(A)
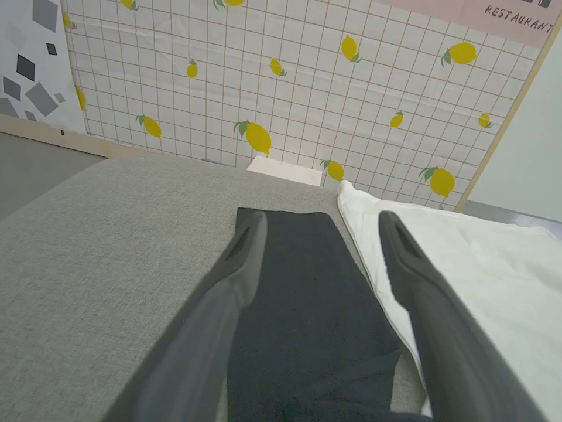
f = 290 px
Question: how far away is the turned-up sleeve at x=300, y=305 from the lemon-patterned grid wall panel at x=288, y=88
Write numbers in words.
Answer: Seventy-one centimetres.

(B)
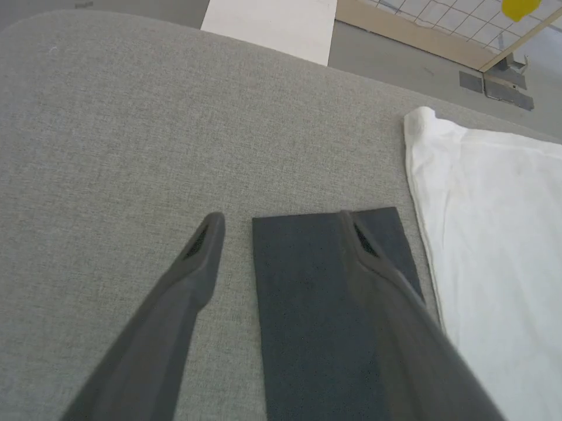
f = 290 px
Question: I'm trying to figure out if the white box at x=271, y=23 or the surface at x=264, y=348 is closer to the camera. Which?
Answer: The surface at x=264, y=348.

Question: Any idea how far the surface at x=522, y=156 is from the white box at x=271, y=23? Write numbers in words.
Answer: Forty-four centimetres.

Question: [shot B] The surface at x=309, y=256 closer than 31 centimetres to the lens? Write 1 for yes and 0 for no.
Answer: 1

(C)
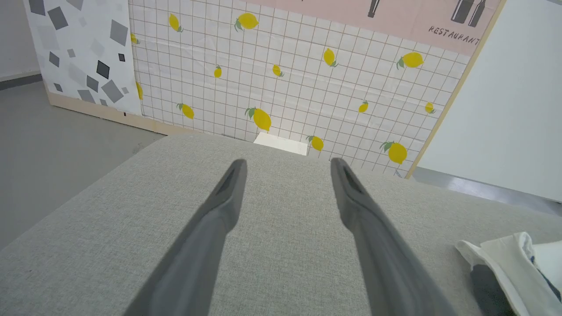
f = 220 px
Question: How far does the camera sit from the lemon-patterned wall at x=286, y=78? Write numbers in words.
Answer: Eighty-five centimetres.

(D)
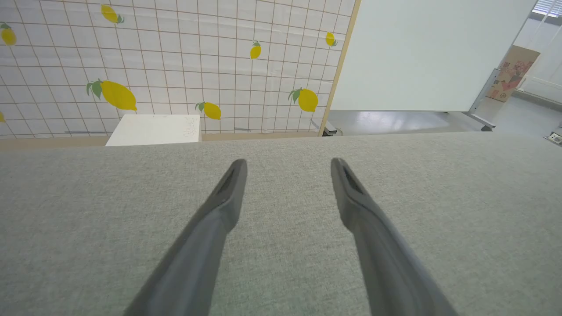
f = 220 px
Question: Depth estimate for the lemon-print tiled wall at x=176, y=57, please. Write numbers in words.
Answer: Sixty centimetres.

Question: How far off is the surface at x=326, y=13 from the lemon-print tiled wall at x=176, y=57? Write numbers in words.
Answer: Forty-six centimetres.

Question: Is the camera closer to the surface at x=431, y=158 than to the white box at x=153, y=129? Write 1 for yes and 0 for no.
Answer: 1

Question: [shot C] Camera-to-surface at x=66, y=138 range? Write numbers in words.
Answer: Ninety-four centimetres.

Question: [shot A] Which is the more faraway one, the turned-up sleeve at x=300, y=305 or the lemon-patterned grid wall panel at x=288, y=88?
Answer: The lemon-patterned grid wall panel.

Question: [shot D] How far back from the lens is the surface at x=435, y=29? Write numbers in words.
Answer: Ninety-six centimetres.

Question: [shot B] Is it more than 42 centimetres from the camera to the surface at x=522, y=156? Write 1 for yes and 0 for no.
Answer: 0

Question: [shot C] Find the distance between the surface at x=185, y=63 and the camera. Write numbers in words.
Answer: Eighty-eight centimetres.

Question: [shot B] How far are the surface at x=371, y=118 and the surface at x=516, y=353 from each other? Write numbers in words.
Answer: Twenty-one centimetres.

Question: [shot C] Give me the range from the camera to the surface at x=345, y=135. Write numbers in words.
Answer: Ninety-two centimetres.

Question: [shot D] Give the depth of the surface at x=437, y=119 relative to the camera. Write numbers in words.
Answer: One hundred thirty-three centimetres.

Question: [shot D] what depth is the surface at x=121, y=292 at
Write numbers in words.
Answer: Eleven centimetres.

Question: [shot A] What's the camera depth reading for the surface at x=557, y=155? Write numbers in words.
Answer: Ninety-one centimetres.

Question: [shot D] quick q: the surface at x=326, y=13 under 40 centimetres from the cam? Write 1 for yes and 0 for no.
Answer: 0

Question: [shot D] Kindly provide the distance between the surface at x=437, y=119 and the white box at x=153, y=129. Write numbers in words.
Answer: One hundred fifty-three centimetres.

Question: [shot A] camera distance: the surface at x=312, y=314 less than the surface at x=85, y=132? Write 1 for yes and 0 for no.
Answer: 1

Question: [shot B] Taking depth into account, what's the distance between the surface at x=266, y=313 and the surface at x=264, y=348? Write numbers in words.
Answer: Two centimetres.

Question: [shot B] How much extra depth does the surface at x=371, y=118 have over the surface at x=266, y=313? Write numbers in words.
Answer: Six centimetres.

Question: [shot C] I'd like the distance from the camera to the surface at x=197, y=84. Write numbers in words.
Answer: Ninety-two centimetres.

